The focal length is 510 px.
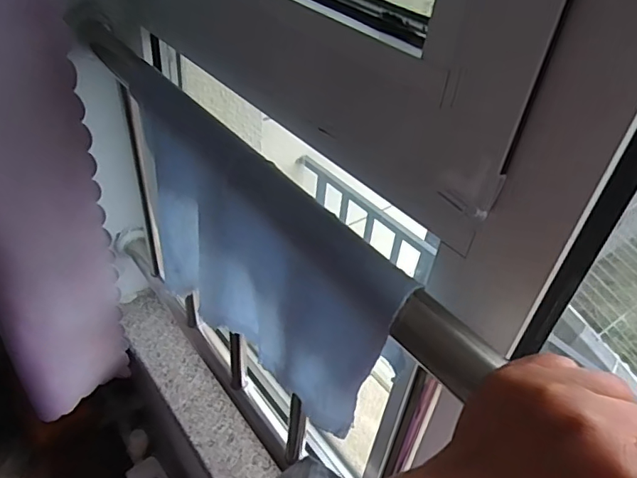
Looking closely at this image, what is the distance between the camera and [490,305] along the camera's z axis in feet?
1.109

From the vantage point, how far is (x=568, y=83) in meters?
0.253

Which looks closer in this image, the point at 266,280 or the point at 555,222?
the point at 555,222

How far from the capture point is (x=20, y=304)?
2.152ft

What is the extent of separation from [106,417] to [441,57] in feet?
3.173

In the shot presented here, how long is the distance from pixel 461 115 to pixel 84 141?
0.480m

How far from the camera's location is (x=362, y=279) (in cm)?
35.2

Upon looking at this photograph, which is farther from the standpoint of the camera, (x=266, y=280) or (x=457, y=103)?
(x=266, y=280)

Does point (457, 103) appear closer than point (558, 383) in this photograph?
No

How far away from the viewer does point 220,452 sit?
0.735m

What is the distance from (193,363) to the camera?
84.5 cm

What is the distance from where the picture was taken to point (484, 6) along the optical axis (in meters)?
0.260

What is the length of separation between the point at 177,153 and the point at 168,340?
1.520 feet

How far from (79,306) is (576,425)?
26.52 inches

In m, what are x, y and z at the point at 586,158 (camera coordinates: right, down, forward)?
(0.131, -0.039, 0.259)

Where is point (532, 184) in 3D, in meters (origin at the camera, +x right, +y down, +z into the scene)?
(0.117, -0.030, 0.288)

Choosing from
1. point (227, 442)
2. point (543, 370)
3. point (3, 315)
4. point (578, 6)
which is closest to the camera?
point (578, 6)

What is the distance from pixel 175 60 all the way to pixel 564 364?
606mm

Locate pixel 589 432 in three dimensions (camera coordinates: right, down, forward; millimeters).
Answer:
(117, 84, 230)

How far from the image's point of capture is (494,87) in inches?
10.68

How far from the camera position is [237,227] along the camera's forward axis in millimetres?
466

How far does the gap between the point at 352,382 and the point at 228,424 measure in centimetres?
43.9

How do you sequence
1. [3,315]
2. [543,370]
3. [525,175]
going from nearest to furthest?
[543,370], [525,175], [3,315]
